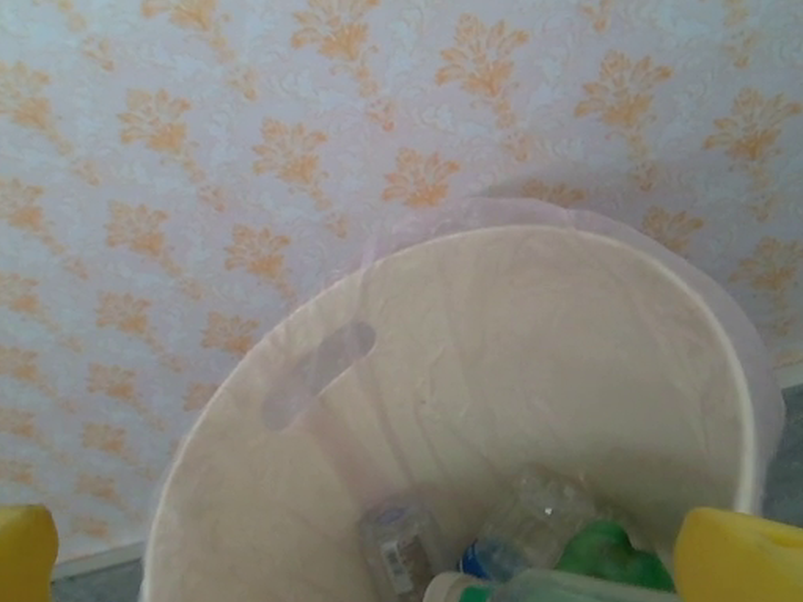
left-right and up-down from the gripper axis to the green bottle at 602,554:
Right 5.6 inches; down 8.8 inches.
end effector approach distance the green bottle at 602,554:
7.8 inches.
